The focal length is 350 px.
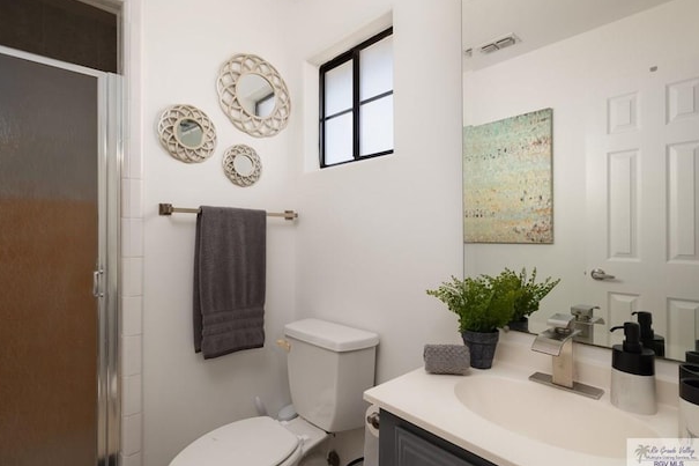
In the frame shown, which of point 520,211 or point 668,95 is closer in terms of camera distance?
point 668,95

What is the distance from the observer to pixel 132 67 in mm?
1377

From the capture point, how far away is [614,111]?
0.90 m

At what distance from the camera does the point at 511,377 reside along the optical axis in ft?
3.20

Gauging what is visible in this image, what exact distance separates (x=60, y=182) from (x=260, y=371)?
1.20 meters

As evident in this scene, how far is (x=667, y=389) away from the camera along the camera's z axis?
81cm

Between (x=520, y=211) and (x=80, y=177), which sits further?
(x=80, y=177)

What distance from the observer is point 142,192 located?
4.62 feet

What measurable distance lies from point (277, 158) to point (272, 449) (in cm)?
133

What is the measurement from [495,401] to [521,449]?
32 centimetres

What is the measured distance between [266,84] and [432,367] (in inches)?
61.8

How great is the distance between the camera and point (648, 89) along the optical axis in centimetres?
86

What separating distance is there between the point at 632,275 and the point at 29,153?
6.37 feet

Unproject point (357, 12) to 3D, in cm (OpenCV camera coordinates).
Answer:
(3, -98, 154)

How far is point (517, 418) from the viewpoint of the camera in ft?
2.98

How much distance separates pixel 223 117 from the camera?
164cm

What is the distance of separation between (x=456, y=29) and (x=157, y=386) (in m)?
1.81

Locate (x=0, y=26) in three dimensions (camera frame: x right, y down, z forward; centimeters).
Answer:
(-159, -94, 155)

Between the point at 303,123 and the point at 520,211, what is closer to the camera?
the point at 520,211

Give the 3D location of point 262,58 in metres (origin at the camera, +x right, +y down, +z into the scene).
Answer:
(-0.45, -0.91, 1.80)

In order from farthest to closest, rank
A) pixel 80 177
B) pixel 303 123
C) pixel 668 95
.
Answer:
pixel 303 123
pixel 80 177
pixel 668 95

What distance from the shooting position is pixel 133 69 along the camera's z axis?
1380 millimetres

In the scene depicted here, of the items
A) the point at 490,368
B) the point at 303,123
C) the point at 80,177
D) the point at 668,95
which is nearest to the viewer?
the point at 668,95
